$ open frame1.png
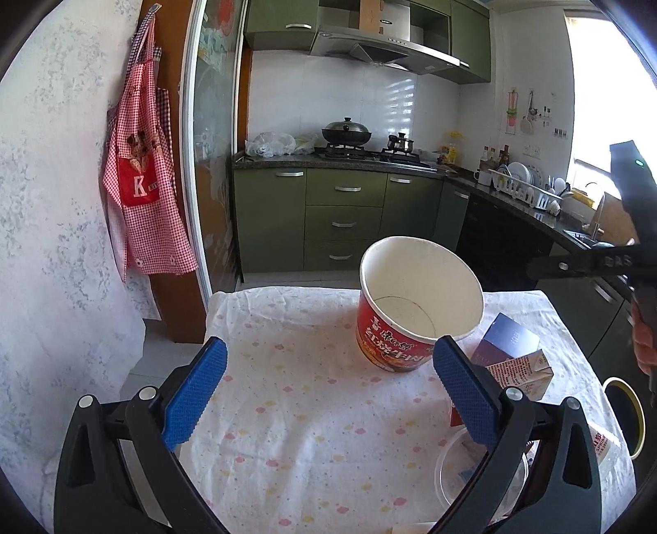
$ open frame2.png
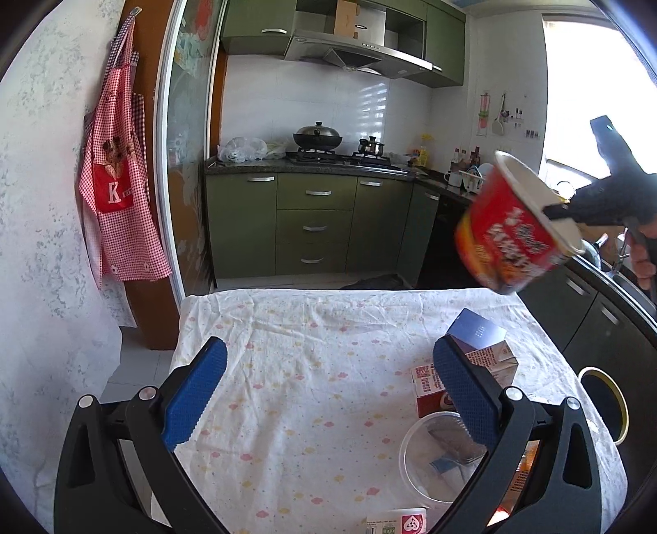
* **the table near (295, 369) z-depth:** 11.1 in
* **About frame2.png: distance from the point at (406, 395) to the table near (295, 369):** 5.3 in
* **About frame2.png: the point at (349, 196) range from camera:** 58.2 in
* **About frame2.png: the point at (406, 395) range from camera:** 10.2 in
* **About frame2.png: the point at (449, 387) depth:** 3.4 in
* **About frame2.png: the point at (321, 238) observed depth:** 62.1 in
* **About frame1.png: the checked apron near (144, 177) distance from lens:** 24.3 in
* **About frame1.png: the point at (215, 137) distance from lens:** 37.4 in
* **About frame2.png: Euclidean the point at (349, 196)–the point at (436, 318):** 47.9 in
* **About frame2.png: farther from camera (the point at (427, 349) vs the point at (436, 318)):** the point at (436, 318)
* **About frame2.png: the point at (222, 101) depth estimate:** 55.1 in
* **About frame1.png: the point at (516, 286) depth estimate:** 36.3 in
